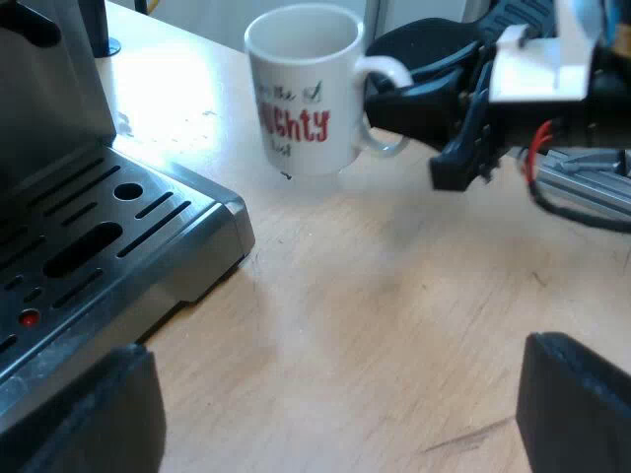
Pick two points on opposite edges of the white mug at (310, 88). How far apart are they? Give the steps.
Actual span ≈ 10.5 cm
Endpoints: (256, 99), (407, 71)
Span in the image = sqrt((407 - 256)^2 + (99 - 71)^2) = 154 px
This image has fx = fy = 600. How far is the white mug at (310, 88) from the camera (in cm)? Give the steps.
Depth = focal length * actual span / span in the image = 600 * 10.5 / 154 = 40.9 cm
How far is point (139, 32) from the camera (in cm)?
70.1
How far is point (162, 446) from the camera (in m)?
0.12
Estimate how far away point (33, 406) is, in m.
0.30
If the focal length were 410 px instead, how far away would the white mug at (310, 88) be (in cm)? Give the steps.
Depth = focal length * actual span / span in the image = 410 * 10.5 / 154 = 28.0 cm
